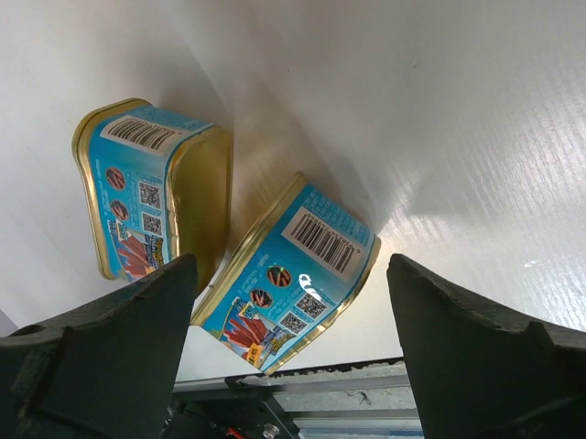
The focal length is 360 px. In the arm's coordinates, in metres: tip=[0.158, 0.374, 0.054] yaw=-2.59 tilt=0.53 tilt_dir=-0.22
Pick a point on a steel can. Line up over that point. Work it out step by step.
Steel can: at (304, 260)
Spot straight below the gripper: (291, 259)
Error right in the picture ≈ 0.008 m
Error up in the picture ≈ 0.006 m
Picture right, in the arm's axes = (cos(yaw), sin(yaw)) = (cos(-2.59), sin(-2.59)) = (-0.852, -0.524)
Picture up, in the arm's axes = (-sin(yaw), cos(yaw)) = (0.524, -0.852)
Move = error right × picture right + error up × picture up = 0.008 × (-0.852, -0.524) + 0.006 × (0.524, -0.852) = (-0.004, -0.009) m
New position = tip + move = (0.158, 0.374) + (-0.004, -0.009) = (0.154, 0.365) m
Length of the move = √((-0.004)² + (-0.009)²) = 0.010 m
Lined up to begin with (within 0.02 m)? 0.010 < 0.02, so yes
